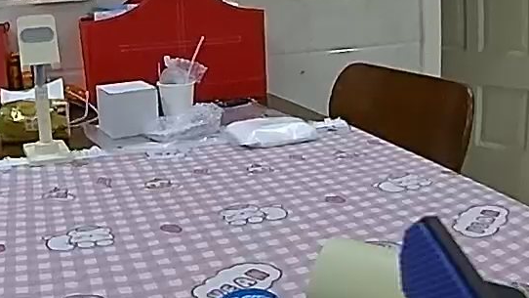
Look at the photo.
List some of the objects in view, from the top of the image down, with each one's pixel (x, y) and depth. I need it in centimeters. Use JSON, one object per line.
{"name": "white paper cup", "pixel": [177, 99], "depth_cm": 114.7}
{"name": "white box", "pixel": [129, 108], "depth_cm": 111.4}
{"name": "brown wooden chair", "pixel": [430, 117], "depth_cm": 103.7}

